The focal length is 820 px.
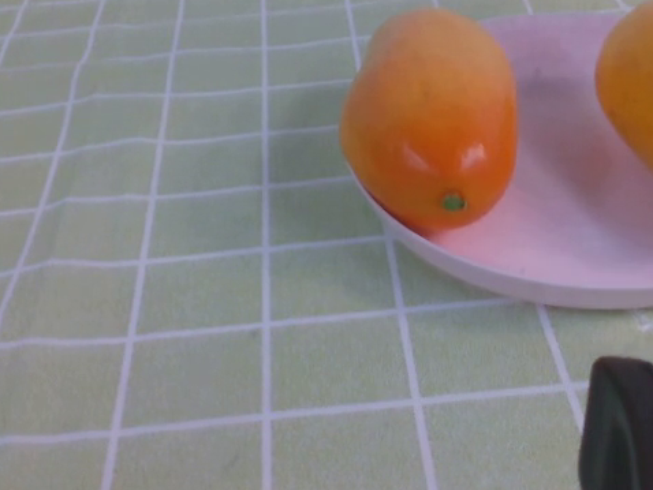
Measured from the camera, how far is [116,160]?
0.38 meters

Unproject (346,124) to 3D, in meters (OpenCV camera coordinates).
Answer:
(0.007, -0.045, 0.308)

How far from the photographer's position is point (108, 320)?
302 mm

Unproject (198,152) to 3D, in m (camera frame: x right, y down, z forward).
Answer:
(-0.058, -0.042, 0.376)

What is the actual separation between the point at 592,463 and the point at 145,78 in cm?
36.3

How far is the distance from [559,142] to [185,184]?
0.16 metres

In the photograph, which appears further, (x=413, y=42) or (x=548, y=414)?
(x=413, y=42)

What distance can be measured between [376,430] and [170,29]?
0.29 meters

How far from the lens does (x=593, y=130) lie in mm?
358

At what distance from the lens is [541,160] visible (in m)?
0.35

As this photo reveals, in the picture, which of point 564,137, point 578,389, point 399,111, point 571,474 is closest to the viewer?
point 571,474

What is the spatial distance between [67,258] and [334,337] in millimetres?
117

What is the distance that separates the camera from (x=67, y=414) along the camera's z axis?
10.72 inches

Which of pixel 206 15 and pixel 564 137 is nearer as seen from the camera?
pixel 564 137

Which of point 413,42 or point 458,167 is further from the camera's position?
point 413,42

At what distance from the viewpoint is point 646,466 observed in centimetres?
8.2

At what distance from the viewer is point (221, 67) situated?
0.43 m

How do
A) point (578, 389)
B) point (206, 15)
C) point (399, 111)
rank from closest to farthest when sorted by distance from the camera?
1. point (578, 389)
2. point (399, 111)
3. point (206, 15)

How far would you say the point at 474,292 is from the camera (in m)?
0.30

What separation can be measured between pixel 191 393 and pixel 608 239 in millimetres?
161

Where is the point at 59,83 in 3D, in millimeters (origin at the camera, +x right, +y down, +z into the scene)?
(-138, -84, 432)

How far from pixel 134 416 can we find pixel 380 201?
0.373ft

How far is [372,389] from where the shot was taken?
0.27 metres
